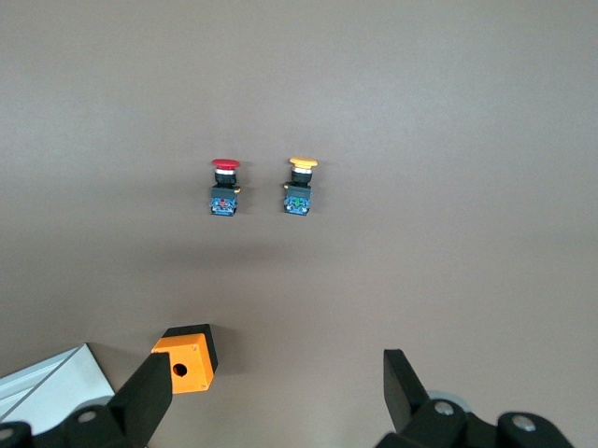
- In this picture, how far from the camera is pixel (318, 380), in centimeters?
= 59.8
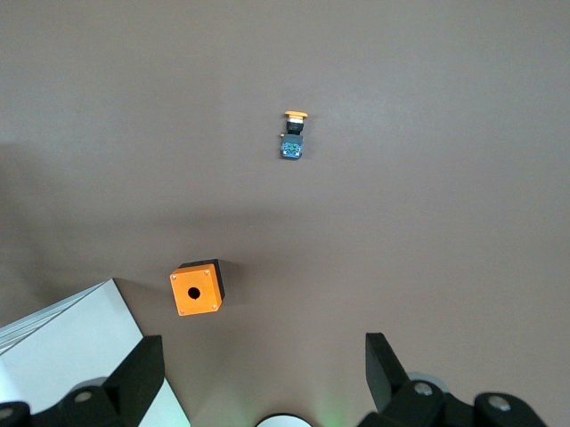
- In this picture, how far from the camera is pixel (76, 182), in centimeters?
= 63.3
